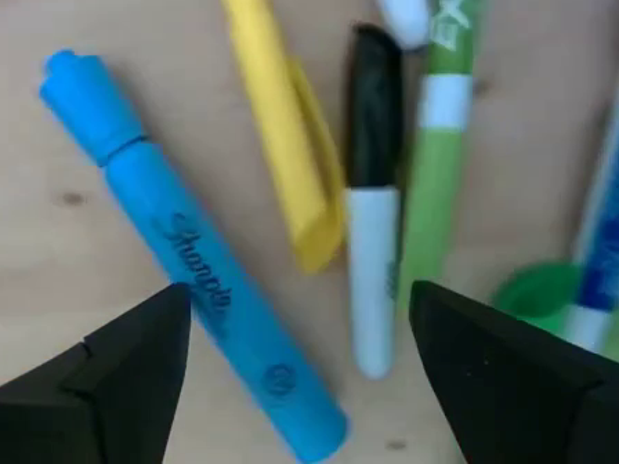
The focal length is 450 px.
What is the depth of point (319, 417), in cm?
11.4
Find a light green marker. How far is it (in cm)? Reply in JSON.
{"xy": [446, 93], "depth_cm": 10.1}
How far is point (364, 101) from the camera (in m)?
0.103
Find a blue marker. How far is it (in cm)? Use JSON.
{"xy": [80, 93], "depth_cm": 10.4}
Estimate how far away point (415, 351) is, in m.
0.122
